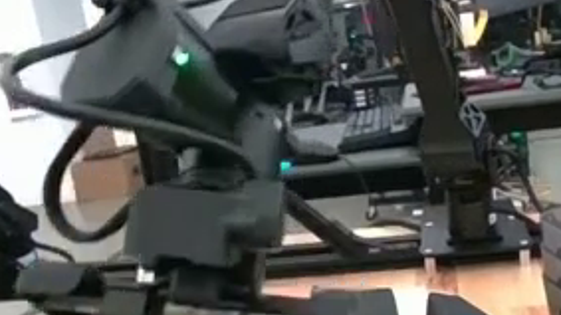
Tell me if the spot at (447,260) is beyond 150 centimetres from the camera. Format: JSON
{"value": false}

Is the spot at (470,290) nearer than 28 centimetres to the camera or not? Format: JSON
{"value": false}

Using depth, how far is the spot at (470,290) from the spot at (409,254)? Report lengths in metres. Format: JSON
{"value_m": 0.122}

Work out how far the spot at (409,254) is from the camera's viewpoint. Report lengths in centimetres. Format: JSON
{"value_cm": 76.1}

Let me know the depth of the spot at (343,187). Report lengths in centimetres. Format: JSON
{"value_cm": 113.9}

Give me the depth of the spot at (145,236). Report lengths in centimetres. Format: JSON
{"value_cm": 31.6}

